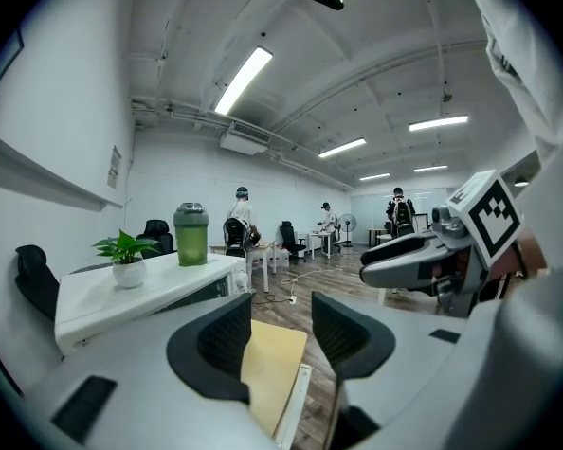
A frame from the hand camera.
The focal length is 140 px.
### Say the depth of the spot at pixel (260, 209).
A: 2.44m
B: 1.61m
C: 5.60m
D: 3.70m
D

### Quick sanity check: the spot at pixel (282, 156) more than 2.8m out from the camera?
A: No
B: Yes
B

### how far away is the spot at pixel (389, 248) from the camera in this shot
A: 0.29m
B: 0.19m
B

